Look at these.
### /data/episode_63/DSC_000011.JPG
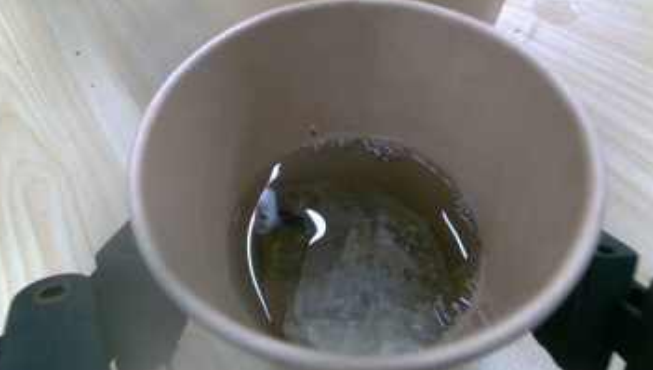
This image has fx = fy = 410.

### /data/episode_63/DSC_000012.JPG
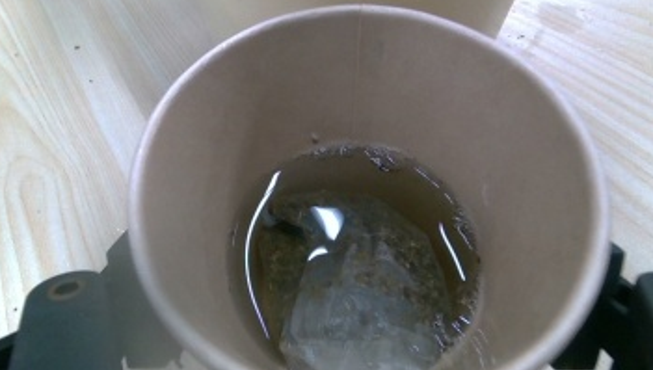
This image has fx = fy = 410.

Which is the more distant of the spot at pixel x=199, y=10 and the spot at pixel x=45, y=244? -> the spot at pixel x=199, y=10
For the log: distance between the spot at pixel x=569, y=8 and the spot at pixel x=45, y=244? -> ~0.266 m
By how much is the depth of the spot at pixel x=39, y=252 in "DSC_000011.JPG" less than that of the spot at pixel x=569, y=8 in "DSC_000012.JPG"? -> 0.066 m
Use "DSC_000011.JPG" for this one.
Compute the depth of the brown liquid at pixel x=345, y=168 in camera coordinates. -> ~0.099 m
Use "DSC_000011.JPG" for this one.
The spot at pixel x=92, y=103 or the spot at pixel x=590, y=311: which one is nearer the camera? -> the spot at pixel x=590, y=311
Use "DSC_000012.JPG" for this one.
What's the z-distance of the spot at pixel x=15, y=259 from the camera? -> ~0.143 m
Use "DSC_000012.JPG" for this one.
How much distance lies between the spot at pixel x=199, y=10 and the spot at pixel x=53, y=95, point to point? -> ~0.090 m
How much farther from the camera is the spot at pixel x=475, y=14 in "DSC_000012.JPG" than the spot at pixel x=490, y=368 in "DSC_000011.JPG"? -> 0.021 m
